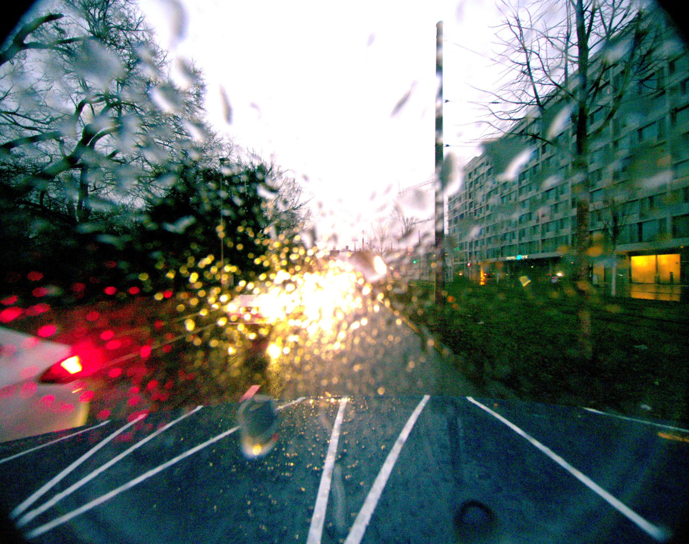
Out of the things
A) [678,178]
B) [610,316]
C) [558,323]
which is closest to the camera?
[558,323]

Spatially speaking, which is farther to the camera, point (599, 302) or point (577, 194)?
point (577, 194)

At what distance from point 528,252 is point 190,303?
56324 mm

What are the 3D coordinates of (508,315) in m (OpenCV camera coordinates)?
(5.69, 1.42, 8.48)

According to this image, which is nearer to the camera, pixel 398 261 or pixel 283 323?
pixel 283 323

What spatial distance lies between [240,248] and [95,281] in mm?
10379

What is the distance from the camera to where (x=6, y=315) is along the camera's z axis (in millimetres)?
6348

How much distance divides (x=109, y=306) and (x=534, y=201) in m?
59.0

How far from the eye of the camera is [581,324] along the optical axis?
22.2ft

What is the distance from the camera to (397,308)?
9.94 metres

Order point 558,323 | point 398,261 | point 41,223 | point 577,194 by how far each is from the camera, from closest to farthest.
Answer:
point 558,323 < point 41,223 < point 577,194 < point 398,261

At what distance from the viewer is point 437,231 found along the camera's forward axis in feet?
27.0

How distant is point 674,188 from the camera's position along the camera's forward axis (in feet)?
84.9

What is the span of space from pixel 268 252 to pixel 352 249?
32.4m

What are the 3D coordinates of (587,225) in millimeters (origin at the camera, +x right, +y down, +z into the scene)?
(35370, -7248, 35410)

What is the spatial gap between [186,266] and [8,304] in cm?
705

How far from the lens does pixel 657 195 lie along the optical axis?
90.7 ft

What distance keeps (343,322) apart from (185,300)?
25.0ft

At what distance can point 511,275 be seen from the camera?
54917 millimetres

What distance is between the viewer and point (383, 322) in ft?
26.6

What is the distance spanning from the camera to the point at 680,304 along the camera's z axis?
1115cm

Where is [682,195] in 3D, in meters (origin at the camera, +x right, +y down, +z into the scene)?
(35.24, -8.27, 25.32)

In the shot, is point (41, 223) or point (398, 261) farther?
point (398, 261)
